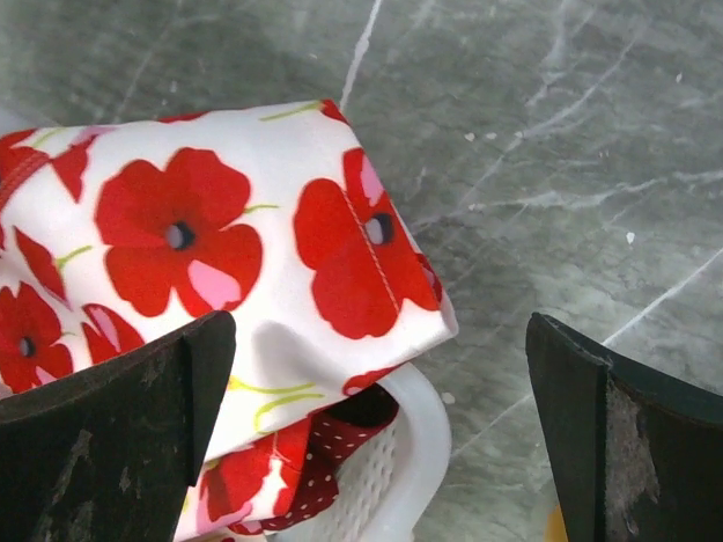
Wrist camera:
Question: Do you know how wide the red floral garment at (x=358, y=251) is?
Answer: 3.2 centimetres

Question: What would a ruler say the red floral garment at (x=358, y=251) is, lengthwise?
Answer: 5.4 centimetres

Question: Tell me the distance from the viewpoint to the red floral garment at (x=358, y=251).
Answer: 16.0 centimetres

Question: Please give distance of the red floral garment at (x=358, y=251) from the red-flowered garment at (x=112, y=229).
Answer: 8.9 centimetres

